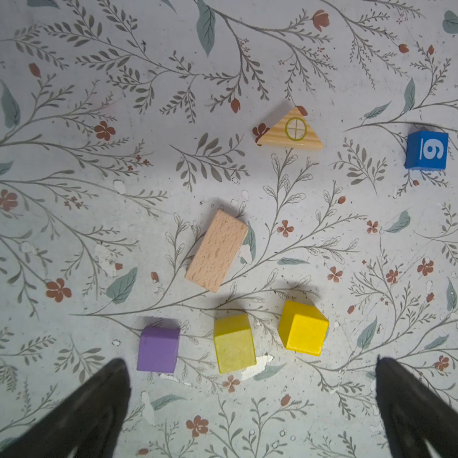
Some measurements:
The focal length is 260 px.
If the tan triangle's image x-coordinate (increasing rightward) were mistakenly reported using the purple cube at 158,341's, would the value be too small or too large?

Too small

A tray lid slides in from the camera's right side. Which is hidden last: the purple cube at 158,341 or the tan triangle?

The purple cube

